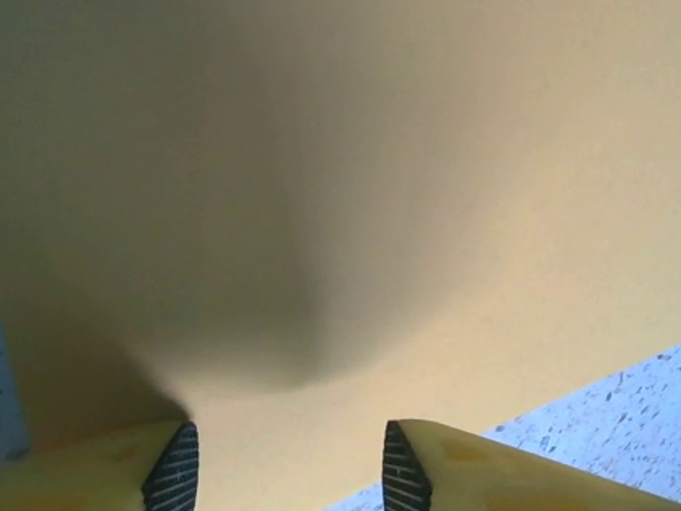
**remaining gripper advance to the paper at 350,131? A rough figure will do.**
1 centimeter.

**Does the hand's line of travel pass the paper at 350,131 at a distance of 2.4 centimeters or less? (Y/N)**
N.

